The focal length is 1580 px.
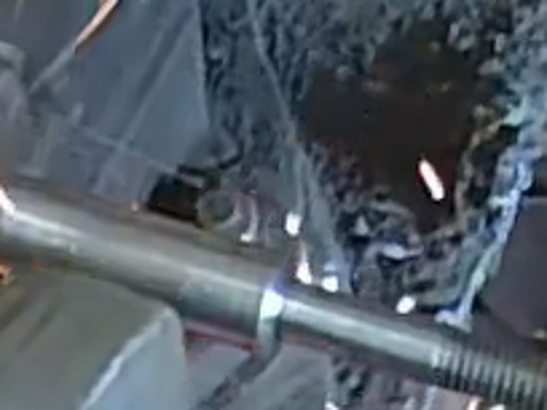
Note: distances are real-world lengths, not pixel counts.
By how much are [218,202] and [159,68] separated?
0.133 feet

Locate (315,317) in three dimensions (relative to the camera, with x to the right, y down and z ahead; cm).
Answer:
(0.6, 1.6, 23.1)

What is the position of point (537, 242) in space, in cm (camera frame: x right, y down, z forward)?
(23.2, 3.3, 141.2)

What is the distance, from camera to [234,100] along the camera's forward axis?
1.473 ft

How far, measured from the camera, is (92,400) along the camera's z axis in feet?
0.595

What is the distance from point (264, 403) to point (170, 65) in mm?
97

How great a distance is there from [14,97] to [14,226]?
1.46 inches

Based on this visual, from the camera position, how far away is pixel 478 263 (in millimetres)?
470

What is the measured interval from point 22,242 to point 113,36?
0.386 feet

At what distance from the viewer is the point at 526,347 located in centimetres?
140.9

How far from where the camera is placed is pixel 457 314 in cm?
46.5

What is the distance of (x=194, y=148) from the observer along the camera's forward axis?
0.431 m

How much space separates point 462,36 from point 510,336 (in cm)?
91.7

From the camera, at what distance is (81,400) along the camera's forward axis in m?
0.180

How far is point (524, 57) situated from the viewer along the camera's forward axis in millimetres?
510

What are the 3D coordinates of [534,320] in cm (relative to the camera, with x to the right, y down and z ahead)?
(23.1, 10.2, 141.7)

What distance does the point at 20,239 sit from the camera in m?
0.238
